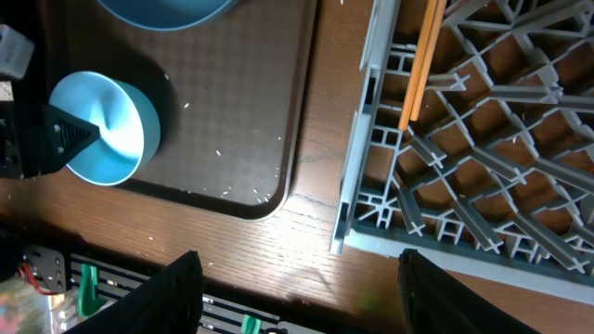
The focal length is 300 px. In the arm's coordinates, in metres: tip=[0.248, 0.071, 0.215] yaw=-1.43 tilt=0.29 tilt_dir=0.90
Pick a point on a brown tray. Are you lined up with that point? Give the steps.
Brown tray: pixel (217, 70)
Going straight down, the gripper lands at: (339, 151)
Offset right in the picture ≈ -0.130 m
Offset up in the picture ≈ 0.082 m
Picture right, in the arm's axes = (cos(yaw), sin(yaw)) = (cos(-1.43), sin(-1.43)) = (0.140, -0.990)
Picture up, in the arm's axes = (-sin(yaw), cos(yaw)) = (0.990, 0.140)
Move = offset right × picture right + offset up × picture up = -0.130 × (0.140, -0.990) + 0.082 × (0.990, 0.140) = (0.063, 0.140) m
New position = tip + move = (0.248, 0.071) + (0.063, 0.140) = (0.311, 0.211) m
Length of the move = √(0.063² + 0.140²) = 0.154 m
Lined up (within 0.02 m)? 0.154 ≥ 0.02, so no
